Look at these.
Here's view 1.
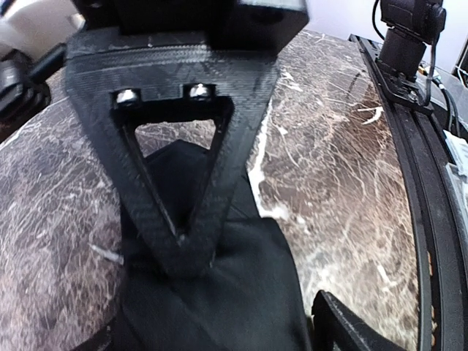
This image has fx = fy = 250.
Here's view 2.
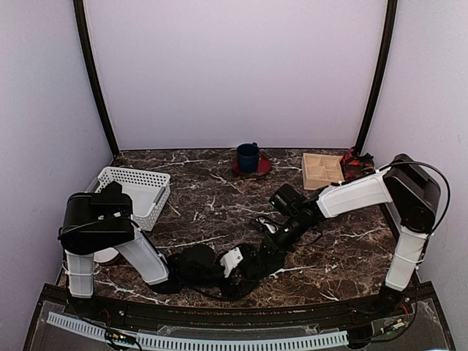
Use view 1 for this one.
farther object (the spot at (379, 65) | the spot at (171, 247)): the spot at (379, 65)
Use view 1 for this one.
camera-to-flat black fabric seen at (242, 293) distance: 3.6 inches
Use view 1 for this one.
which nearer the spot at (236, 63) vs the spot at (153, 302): the spot at (236, 63)
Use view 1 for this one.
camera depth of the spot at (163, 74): 2.4 inches
